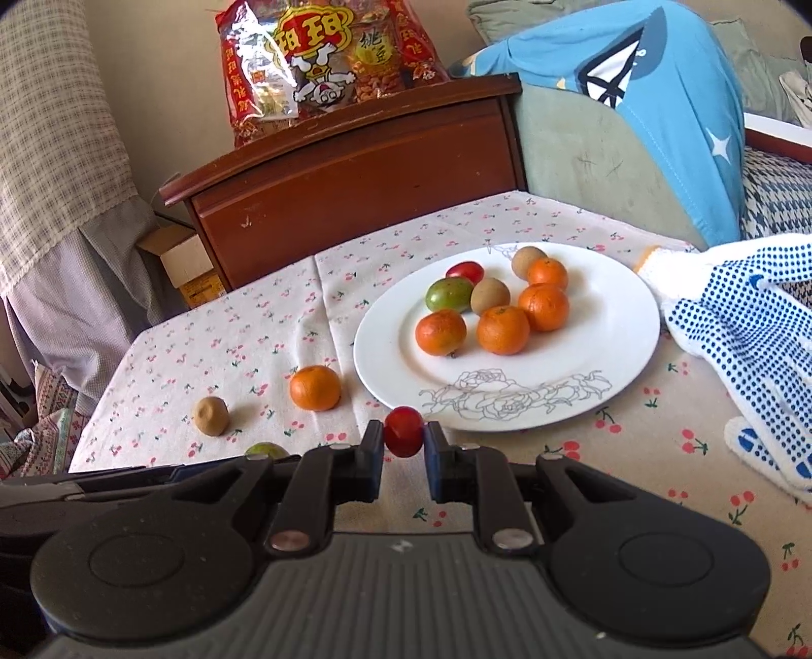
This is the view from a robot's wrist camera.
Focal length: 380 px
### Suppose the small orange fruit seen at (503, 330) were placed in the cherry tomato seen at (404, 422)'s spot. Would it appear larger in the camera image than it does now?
yes

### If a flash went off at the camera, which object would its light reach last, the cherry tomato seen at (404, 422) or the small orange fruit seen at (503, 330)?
the small orange fruit

